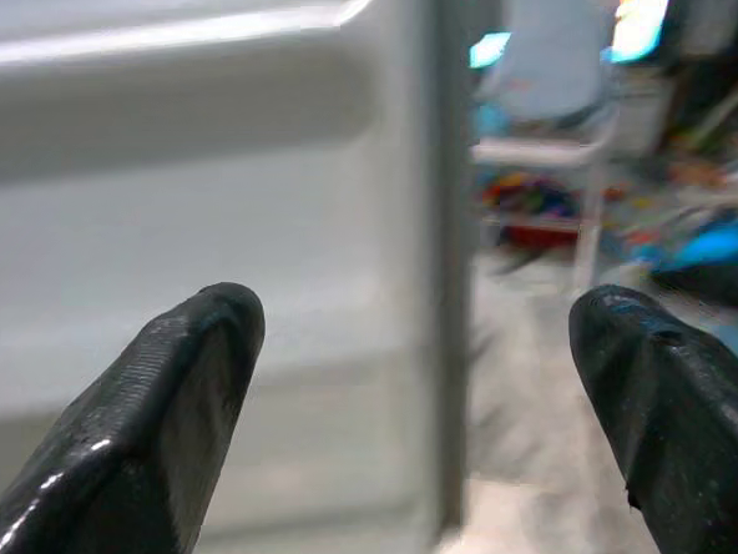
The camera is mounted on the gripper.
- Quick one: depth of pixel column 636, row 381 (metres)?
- The estimated depth of pixel column 636, row 381 from the camera is 0.077 m.
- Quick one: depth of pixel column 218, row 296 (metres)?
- The estimated depth of pixel column 218, row 296 from the camera is 0.090 m.
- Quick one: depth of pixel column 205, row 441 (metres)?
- The estimated depth of pixel column 205, row 441 from the camera is 0.077 m.
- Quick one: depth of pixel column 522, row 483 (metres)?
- The estimated depth of pixel column 522, row 483 from the camera is 0.900 m.
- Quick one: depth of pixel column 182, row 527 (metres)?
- The estimated depth of pixel column 182, row 527 from the camera is 0.071 m.
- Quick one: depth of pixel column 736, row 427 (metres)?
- The estimated depth of pixel column 736, row 427 from the camera is 0.059 m.
